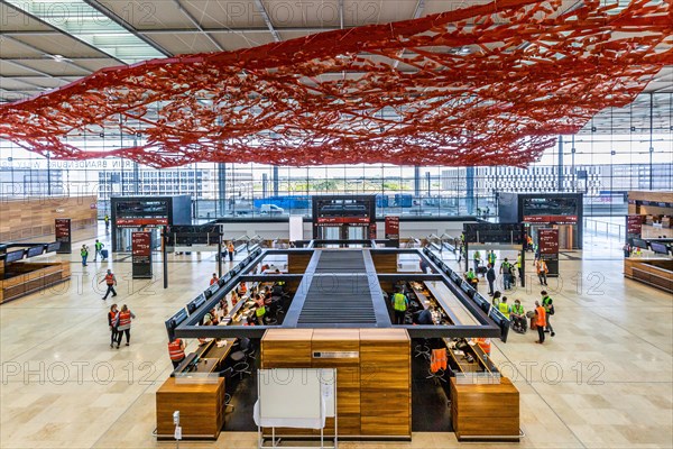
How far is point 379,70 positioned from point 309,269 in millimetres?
7548

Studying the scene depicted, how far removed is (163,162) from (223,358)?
33.7 ft

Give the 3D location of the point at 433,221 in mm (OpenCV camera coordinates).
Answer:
(6429, -186, 30266)

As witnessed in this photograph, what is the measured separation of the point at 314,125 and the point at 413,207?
23.4 metres

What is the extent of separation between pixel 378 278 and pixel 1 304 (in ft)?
43.2

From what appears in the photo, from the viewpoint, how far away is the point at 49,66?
15117 millimetres

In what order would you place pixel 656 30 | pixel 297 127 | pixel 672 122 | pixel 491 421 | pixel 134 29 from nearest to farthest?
pixel 656 30, pixel 491 421, pixel 297 127, pixel 134 29, pixel 672 122

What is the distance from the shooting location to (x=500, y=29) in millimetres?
3535

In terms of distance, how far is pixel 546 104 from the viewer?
21.6ft

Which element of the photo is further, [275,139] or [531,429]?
[275,139]

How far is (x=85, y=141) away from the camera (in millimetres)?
37219

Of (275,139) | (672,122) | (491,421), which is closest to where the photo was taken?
(491,421)

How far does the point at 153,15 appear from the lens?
10070 mm

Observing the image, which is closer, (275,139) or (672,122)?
(275,139)

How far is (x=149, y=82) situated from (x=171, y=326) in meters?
3.76

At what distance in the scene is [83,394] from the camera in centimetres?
834

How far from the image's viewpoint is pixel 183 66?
15.2ft

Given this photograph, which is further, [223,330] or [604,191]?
[604,191]

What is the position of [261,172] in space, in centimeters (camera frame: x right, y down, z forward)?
(-547, -383, 3350)

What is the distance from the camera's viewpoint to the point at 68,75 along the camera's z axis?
1655cm

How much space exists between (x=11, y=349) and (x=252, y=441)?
7578 millimetres

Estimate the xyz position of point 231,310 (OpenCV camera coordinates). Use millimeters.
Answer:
(-2854, 2335, 12430)

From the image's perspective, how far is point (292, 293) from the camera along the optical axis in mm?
15719
